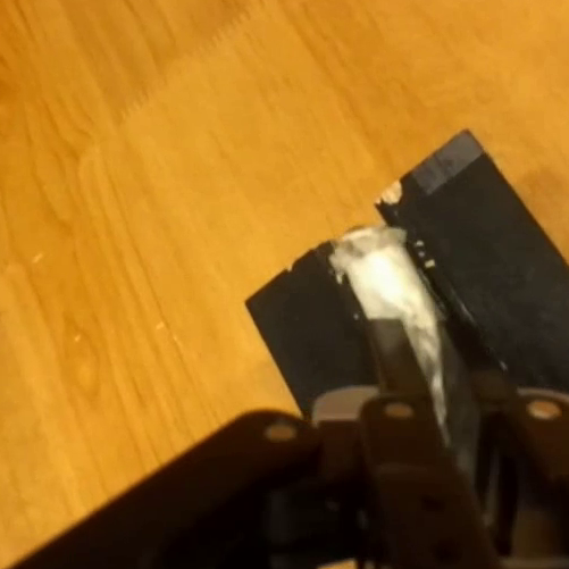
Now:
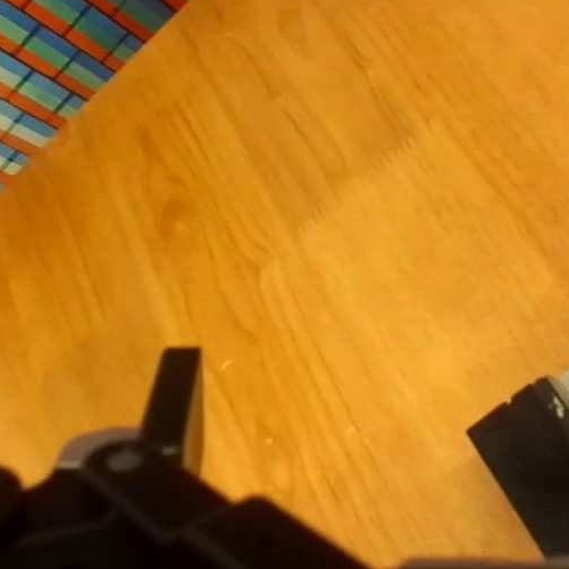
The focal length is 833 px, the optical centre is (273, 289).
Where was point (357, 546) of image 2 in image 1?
[157, 449]
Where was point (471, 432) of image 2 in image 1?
[249, 302]
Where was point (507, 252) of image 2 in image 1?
[329, 135]
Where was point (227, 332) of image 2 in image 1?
[41, 223]
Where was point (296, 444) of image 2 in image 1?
[104, 342]
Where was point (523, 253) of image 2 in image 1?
[345, 136]
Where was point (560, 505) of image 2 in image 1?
[334, 380]
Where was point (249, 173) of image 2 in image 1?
[74, 51]
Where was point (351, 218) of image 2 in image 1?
[176, 100]
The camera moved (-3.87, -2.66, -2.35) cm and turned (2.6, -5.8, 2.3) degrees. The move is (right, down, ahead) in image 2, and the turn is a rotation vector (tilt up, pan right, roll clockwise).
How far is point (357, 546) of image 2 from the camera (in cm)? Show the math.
In image 1: (157, 449)
Lens distortion: small
Corrected for the turn = (157, 449) rotated by (-2.6, 5.8, -2.3) degrees = (249, 490)
Disparity in x = 249 - 357 = -108 px
Pixels from centre = 249 - 273 = -24 px
Depth = (focal length · move right - pixels from centre · move ahead) / disparity = (833 · (-3.87) - (-24) · (-2.35)) / (-108) = (-3223.71 - 56.4) / (-108) = -3280.11 / (-108) = 30.4 cm
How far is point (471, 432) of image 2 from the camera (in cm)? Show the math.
In image 1: (249, 302)
Lens distortion: small
Corrected for the turn = (249, 302) rotated by (-2.6, 5.8, -2.3) degrees = (335, 339)
Disparity in x = 335 - 471 = -136 px
Pixels from centre = 335 - 273 = 62 px
Depth = (focal length · move right - pixels from centre · move ahead) / disparity = (833 · (-3.87) - 62 · (-2.35)) / (-136) = (-3223.71 - (-145.7)) / (-136) = -3078.01 / (-136) = 22.6 cm
